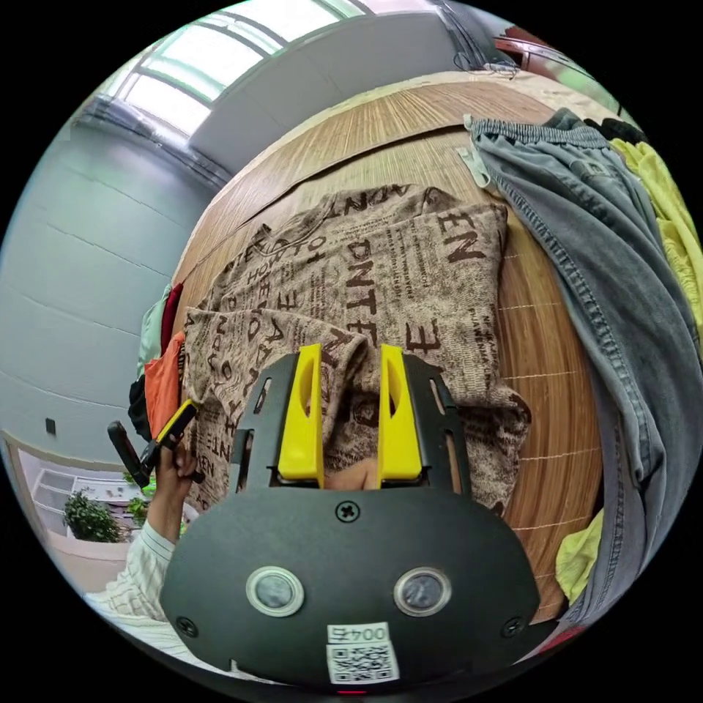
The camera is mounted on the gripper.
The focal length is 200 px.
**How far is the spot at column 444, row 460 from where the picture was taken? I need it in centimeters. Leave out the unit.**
6.2

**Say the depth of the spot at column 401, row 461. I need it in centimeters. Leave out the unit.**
6.2

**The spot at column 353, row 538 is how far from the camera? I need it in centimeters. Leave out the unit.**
3.9

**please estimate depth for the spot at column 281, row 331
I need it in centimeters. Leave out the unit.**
22.0

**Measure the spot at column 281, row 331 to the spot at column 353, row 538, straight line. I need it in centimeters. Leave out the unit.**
21.2

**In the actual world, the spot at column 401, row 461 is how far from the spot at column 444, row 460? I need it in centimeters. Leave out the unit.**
1.6

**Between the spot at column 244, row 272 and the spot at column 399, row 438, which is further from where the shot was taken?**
spot at column 244, row 272

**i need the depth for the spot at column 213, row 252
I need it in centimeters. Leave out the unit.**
49.8

